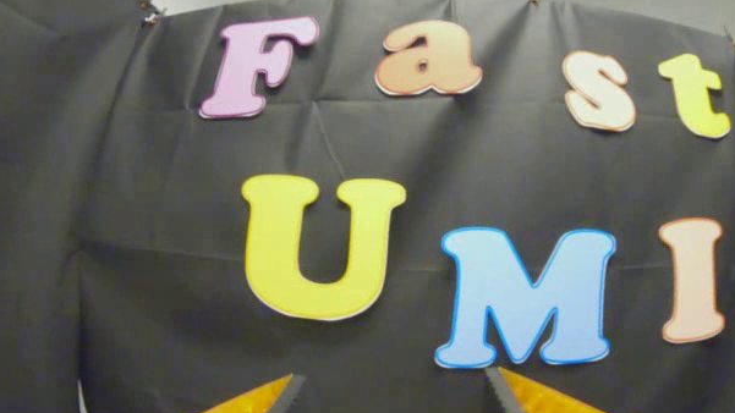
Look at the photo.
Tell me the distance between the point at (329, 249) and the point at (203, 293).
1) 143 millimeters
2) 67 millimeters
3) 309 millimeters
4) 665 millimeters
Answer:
3) 309 millimeters
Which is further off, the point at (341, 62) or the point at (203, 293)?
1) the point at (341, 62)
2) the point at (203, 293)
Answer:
1) the point at (341, 62)
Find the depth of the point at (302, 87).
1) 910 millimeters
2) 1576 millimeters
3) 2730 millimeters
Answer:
1) 910 millimeters
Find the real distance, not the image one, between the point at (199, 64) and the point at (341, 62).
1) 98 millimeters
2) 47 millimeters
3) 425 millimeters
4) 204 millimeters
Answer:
3) 425 millimeters
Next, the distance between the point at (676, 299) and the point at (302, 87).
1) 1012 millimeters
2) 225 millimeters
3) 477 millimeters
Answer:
1) 1012 millimeters
